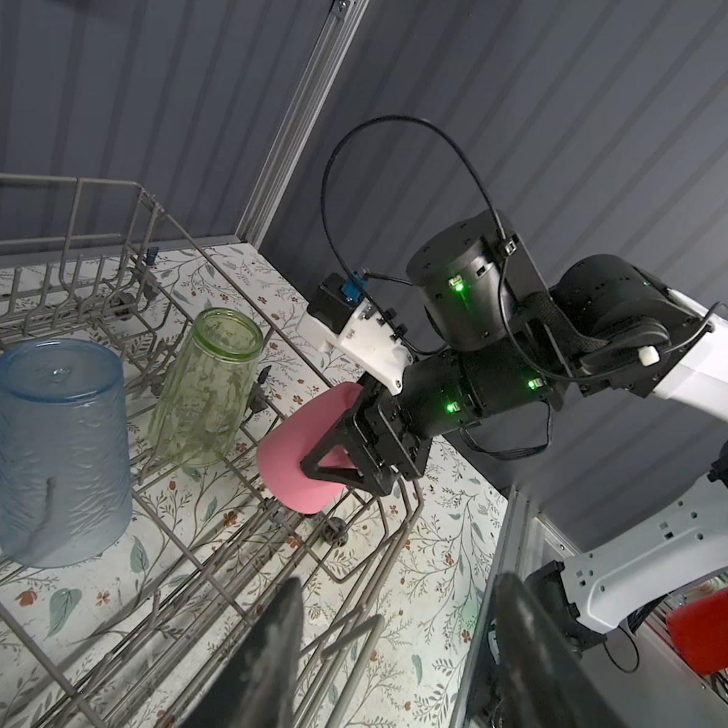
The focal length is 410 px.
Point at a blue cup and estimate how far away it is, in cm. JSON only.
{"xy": [61, 418], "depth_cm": 25.0}
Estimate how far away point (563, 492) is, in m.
0.775
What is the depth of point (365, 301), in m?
0.308
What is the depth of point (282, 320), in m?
0.728
